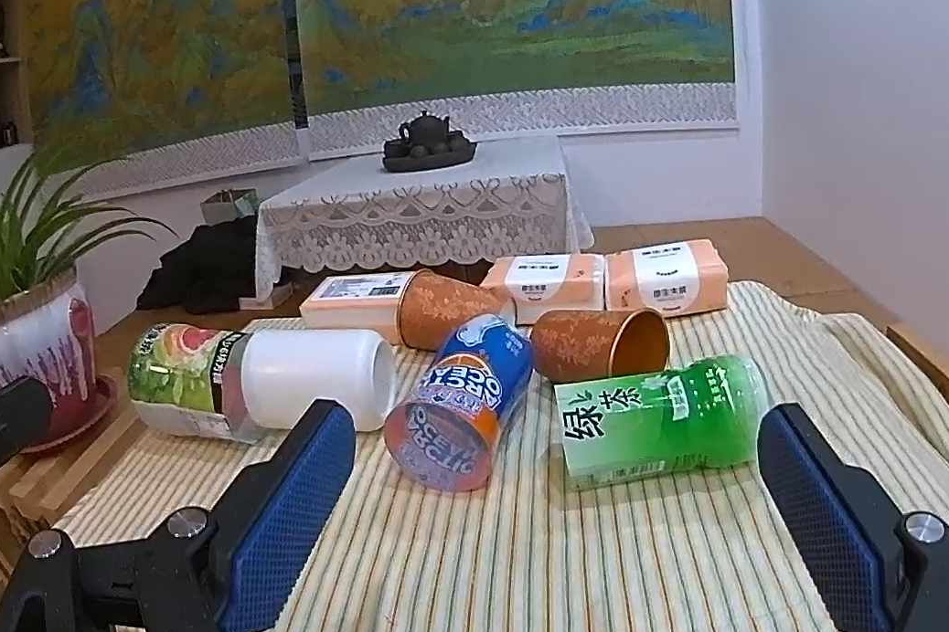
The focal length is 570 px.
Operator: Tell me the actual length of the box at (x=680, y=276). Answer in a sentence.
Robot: I make the box at (x=680, y=276) about 4.4 inches.
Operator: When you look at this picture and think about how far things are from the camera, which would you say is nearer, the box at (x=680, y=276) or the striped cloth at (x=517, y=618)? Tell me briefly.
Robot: Should be the striped cloth.
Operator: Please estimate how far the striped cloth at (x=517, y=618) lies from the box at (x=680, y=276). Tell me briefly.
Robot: approx 13.5 inches
